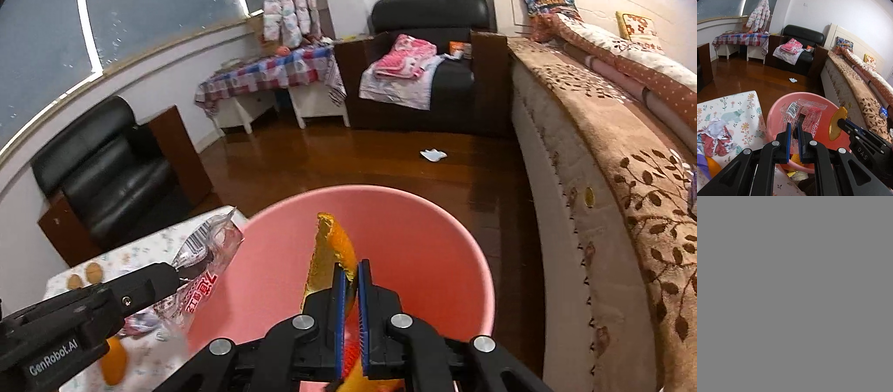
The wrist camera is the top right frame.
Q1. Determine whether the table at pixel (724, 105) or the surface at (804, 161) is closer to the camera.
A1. The surface at (804, 161)

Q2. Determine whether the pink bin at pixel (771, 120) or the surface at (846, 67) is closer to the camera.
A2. The pink bin at pixel (771, 120)

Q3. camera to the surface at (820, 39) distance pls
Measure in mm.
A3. Approximately 1507 millimeters

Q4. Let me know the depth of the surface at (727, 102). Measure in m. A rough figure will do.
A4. Approximately 0.21 meters

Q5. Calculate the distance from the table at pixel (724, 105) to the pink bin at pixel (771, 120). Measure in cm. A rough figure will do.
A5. Approximately 15 centimeters

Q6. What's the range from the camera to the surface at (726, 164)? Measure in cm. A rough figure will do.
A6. Approximately 11 centimeters

